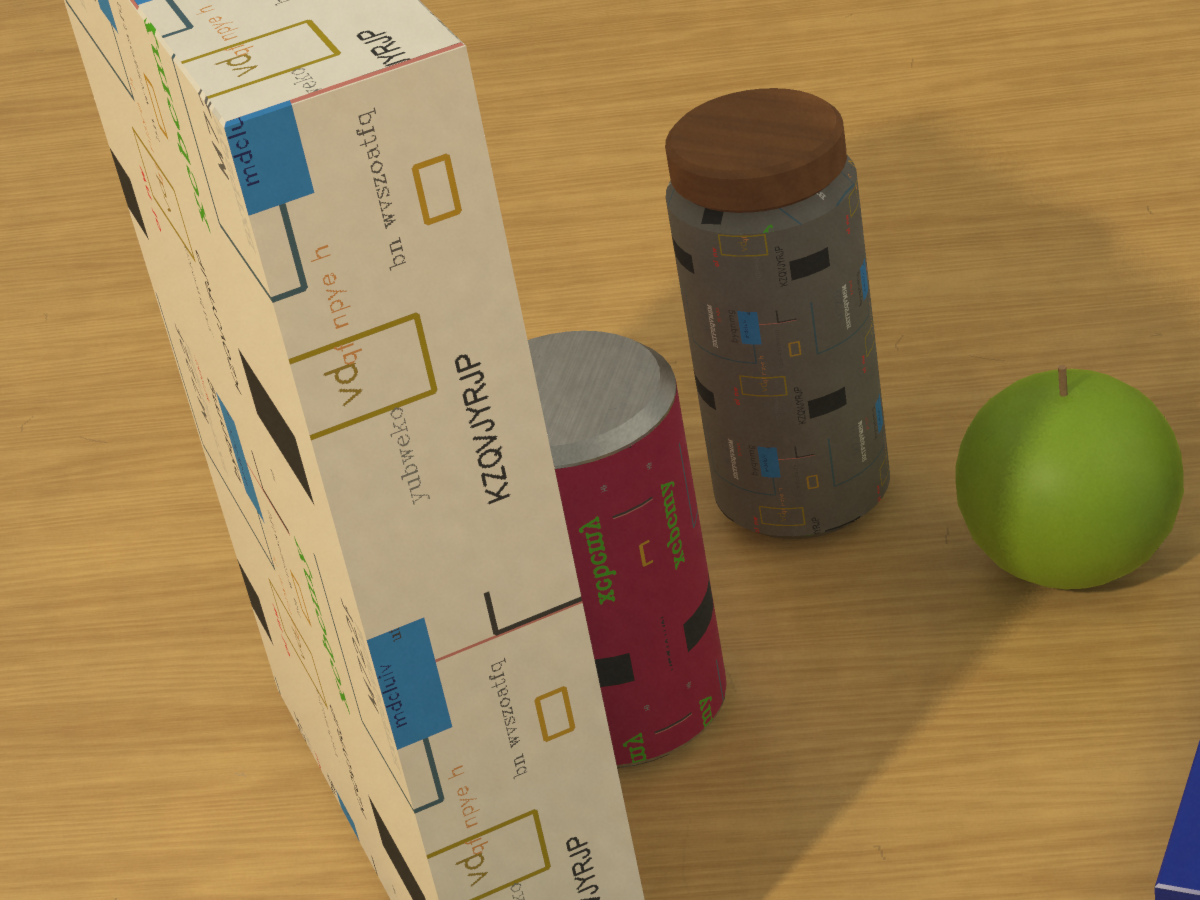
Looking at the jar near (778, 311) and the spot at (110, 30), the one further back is the jar near (778, 311).
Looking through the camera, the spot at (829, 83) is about 108.5 cm away.
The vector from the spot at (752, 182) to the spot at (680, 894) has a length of 21.3 cm.
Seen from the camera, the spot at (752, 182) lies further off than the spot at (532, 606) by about 16.2 cm.
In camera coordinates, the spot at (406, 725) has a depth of 58.1 cm.
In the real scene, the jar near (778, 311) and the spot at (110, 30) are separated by 25.1 cm, point to point.
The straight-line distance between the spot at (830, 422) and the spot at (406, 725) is 25.4 cm.
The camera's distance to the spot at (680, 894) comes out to 70.0 cm.
